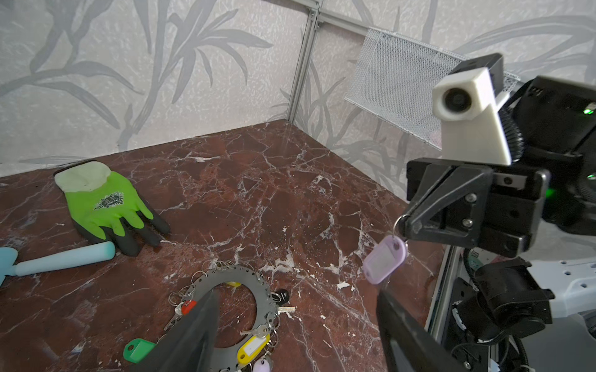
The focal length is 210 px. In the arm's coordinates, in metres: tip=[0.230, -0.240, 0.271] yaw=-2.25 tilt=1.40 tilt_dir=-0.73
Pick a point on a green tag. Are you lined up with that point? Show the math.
Green tag: at (139, 346)
Spot straight below the gripper: below the image
Offset right in the image ≈ -0.135 m
Offset up in the image ≈ 0.054 m
Image right, in the arm's axes = (cos(yaw), sin(yaw)) = (cos(-2.25), sin(-2.25)) = (-0.628, -0.778)
Image up, in the arm's axes = (-sin(yaw), cos(yaw)) = (0.778, -0.628)
Move = offset right * image right + offset up * image up = -0.135 * (-0.628, -0.778) + 0.054 * (0.778, -0.628) = (0.127, 0.071) m
New position = tip + move = (0.230, -0.240) + (0.127, 0.071) = (0.357, -0.169) m
Distance to move = sqrt(0.127^2 + 0.071^2) = 0.145 m
Lined up (within 0.02 m)? 0.145 >= 0.02, so no
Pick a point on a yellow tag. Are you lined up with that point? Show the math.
Yellow tag: at (255, 344)
Spot straight below the gripper: below the image
Offset right in the image ≈ 0.009 m
Offset up in the image ≈ 0.064 m
Image right, in the arm's axes = (cos(yaw), sin(yaw)) = (cos(-2.25), sin(-2.25)) = (-0.628, -0.778)
Image up, in the arm's axes = (-sin(yaw), cos(yaw)) = (0.778, -0.628)
Move = offset right * image right + offset up * image up = 0.009 * (-0.628, -0.778) + 0.064 * (0.778, -0.628) = (0.044, -0.047) m
New position = tip + move = (0.230, -0.240) + (0.044, -0.047) = (0.274, -0.287) m
Distance to move = sqrt(0.044^2 + (-0.047)^2) = 0.064 m
Lined up (within 0.02 m)? 0.064 >= 0.02, so no
